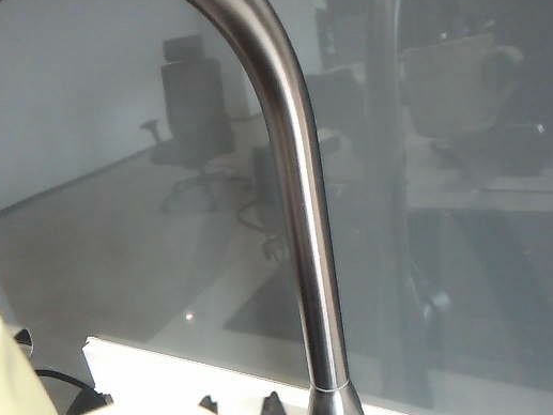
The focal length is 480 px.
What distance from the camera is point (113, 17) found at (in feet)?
1.21

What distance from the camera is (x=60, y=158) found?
46.0cm

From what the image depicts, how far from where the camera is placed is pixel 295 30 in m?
0.30

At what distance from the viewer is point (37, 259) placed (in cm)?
54.7

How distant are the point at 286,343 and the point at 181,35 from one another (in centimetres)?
25.4

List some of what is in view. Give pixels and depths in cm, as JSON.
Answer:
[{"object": "curved gooseneck", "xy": [282, 163], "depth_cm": 24.1}]

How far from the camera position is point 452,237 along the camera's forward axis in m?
0.30

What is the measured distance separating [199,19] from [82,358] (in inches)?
17.14

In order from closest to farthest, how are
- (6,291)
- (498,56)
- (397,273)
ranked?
(498,56), (397,273), (6,291)

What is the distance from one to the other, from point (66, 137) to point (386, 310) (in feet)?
1.03

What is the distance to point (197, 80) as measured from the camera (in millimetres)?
352

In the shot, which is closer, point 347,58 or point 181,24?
point 347,58

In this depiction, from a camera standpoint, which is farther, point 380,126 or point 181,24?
point 181,24

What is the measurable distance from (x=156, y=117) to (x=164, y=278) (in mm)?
155

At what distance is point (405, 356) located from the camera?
0.35 m

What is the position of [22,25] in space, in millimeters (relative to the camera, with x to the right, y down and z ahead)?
(-209, -151, 415)

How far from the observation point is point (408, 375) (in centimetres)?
36.0

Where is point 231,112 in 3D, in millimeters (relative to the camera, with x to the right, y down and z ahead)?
(-32, -67, 348)
